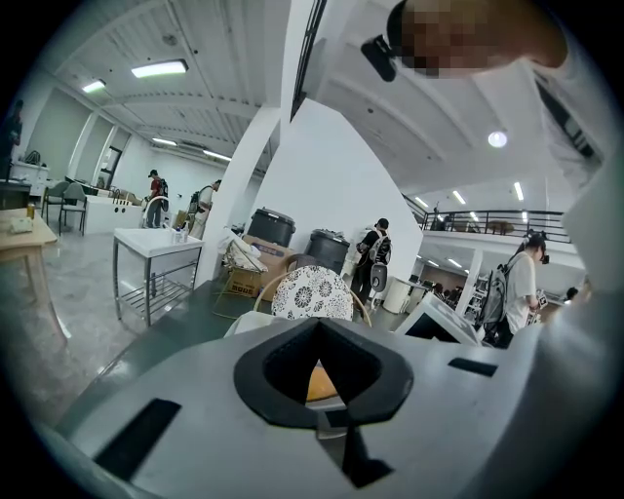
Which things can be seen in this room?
There are people wearing backpacks, a white side table, a chair with a patterned back or cushion, black bins, a cardboard box, a wooden table and ceiling lights.
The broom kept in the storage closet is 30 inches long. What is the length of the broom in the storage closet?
The broom is 30 inches long.
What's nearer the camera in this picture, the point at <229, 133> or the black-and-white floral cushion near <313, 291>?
The black-and-white floral cushion near <313, 291>.
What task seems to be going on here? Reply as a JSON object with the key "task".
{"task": "people wearing backpacks and head-mounted gear are working at different spots in a large room"}
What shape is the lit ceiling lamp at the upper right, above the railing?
The lamp looks round.
